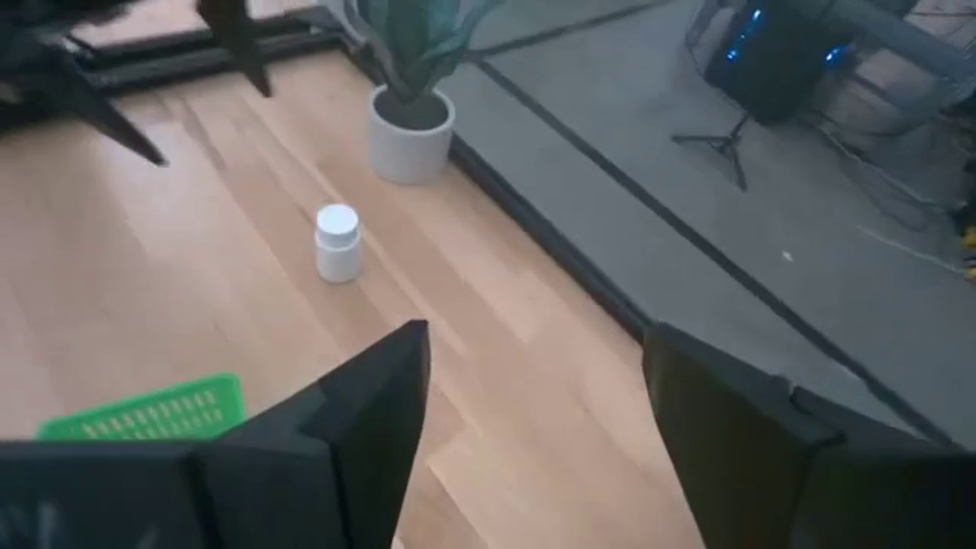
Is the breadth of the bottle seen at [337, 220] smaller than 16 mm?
nope

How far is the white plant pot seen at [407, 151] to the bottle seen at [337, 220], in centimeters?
14

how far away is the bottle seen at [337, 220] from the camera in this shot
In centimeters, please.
43

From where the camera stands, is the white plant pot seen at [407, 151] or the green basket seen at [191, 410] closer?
green basket

